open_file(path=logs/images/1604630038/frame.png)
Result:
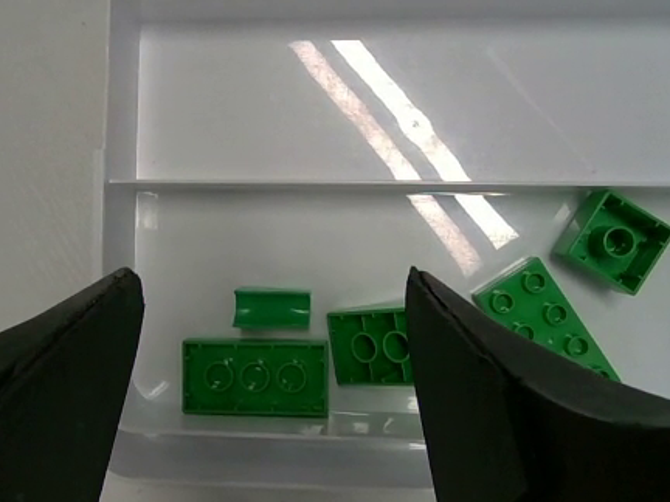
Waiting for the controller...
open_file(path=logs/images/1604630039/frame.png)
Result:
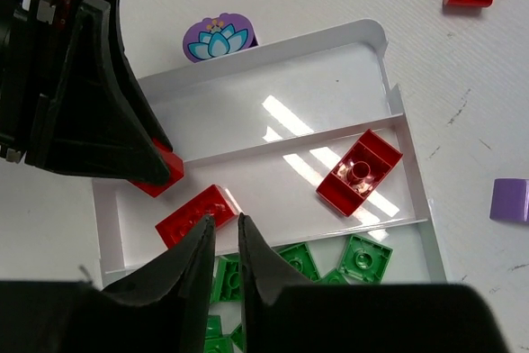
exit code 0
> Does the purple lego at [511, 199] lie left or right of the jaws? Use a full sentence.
Horizontally, the purple lego at [511, 199] is offset from the gripper to the right.
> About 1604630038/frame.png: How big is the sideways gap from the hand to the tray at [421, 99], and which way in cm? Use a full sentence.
Compared with the fingertips, the tray at [421, 99] sits off to the side by 6.1 cm right.
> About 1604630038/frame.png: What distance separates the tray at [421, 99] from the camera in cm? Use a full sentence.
The estimated depth of the tray at [421, 99] from the camera is 27.6 cm.
